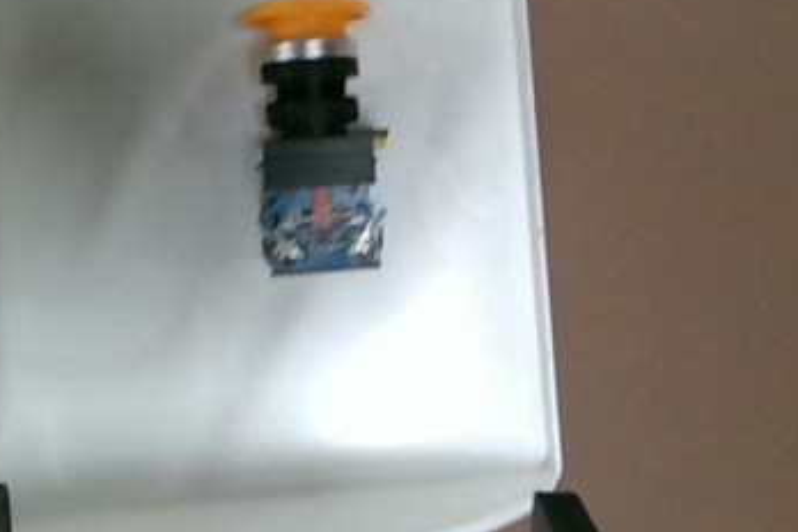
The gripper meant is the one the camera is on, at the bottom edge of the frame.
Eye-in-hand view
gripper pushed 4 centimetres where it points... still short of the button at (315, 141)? yes
